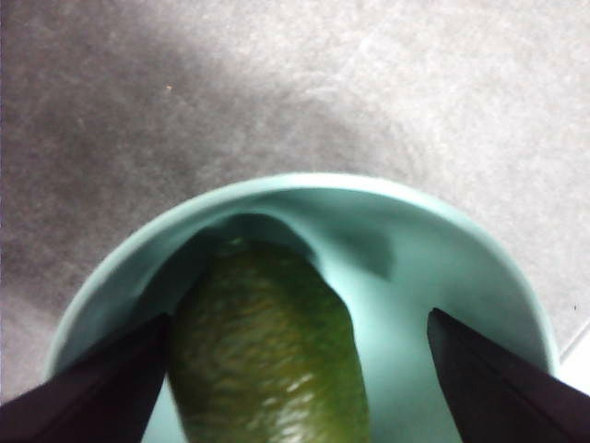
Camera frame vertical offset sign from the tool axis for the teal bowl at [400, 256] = up
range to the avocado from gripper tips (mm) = 34
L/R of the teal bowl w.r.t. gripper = right
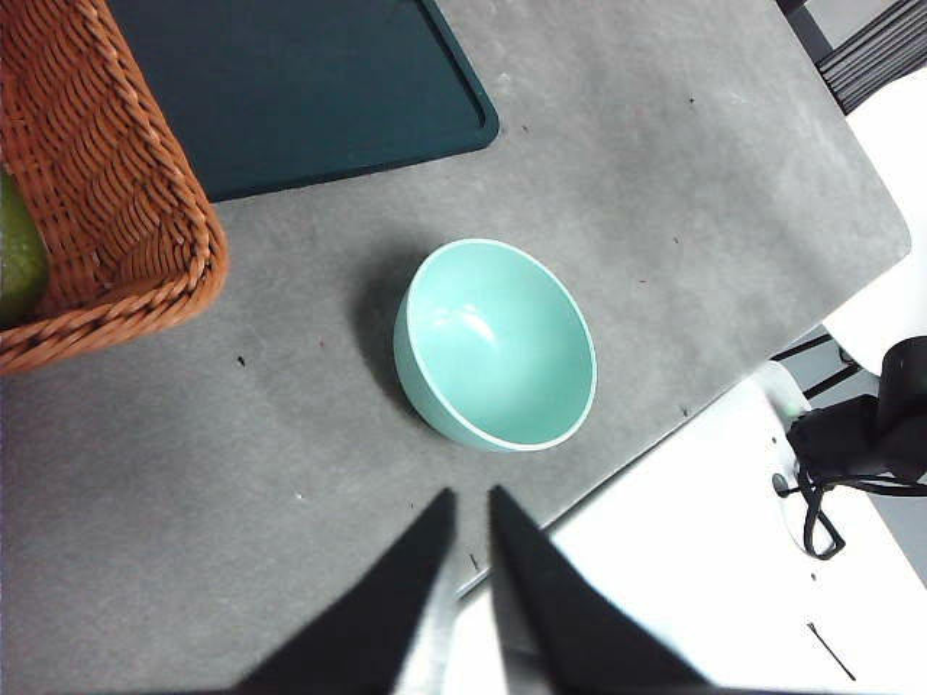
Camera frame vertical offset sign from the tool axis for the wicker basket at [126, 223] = up
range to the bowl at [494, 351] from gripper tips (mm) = 287
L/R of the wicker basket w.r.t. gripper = left
